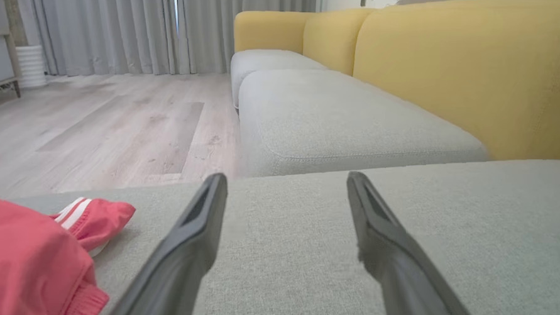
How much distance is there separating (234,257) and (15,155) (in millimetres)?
1605

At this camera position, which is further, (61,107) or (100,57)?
(100,57)

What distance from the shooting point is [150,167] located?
1.310m

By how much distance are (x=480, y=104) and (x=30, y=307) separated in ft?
3.082

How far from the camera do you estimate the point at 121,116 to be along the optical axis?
195.2 cm

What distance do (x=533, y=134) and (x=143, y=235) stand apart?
31.94 inches

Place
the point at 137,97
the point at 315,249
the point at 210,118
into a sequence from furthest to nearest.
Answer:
1. the point at 137,97
2. the point at 210,118
3. the point at 315,249

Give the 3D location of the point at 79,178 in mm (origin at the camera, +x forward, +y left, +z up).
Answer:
(1206, 786, -82)

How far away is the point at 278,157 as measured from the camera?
0.658 metres

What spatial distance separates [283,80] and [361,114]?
0.502m

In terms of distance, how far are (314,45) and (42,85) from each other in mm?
2371

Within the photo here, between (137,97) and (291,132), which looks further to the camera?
(137,97)

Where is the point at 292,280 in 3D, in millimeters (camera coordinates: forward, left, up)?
(264, -11, -106)

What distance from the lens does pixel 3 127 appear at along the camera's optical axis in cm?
172.3

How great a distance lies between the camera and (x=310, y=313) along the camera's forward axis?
0.769 feet

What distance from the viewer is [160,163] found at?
1.347 m

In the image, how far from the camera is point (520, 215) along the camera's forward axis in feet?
1.164

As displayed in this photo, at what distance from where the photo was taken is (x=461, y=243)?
0.306m

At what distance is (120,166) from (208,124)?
0.641 meters

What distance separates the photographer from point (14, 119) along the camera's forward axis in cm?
187.5

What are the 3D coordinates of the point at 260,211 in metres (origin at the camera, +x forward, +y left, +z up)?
(0.363, 0.023, -0.064)

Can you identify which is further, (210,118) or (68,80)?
(68,80)

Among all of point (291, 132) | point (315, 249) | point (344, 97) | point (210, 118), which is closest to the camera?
point (315, 249)
